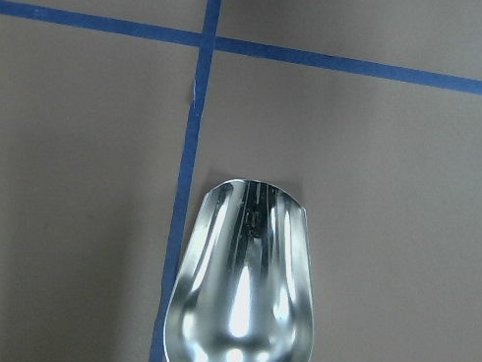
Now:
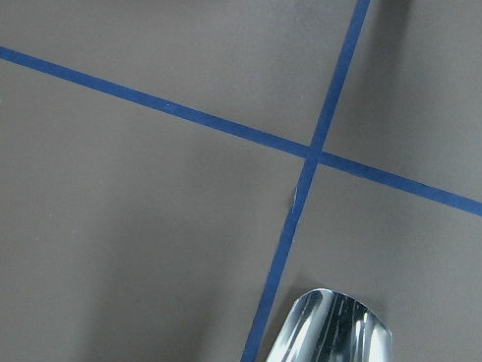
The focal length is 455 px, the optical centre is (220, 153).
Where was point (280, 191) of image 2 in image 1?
[178, 86]
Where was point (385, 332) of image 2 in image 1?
[299, 210]
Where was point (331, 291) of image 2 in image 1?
[242, 181]
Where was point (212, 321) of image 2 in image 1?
[129, 231]
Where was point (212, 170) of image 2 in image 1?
[101, 76]
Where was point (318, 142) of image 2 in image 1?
[210, 27]
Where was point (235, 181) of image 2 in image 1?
[128, 84]
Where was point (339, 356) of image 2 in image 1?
[258, 239]
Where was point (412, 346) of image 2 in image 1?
[331, 219]
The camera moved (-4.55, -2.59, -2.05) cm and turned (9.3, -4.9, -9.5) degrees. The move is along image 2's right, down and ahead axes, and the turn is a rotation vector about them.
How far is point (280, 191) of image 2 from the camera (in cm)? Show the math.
Match in image 1: (178, 86)
Lens distortion: small
Corrected for the turn = (178, 86) rotated by (-9.3, 4.9, 9.5) degrees = (223, 157)
Parallax in x = 223 - 280 = -57 px
Pixels from centre = 223 - 220 = 3 px
Depth = (focal length * move right - pixels from centre * move ahead) / parallax = (455 * (-4.55) - 3 * (-2.05)) / (-57) = (-2070.25 - (-6.15)) / (-57) = -2064.1 / (-57) = 36.2 cm
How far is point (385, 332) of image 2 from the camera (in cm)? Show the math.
Match in image 1: (299, 210)
Lens distortion: small
Corrected for the turn = (299, 210) rotated by (-9.3, 4.9, 9.5) degrees = (326, 305)
Parallax in x = 326 - 385 = -59 px
Pixels from centre = 326 - 220 = 106 px
Depth = (focal length * move right - pixels from centre * move ahead) / parallax = (455 * (-4.55) - 106 * (-2.05)) / (-59) = (-2070.25 - (-217.3)) / (-59) = -1852.95 / (-59) = 31.4 cm
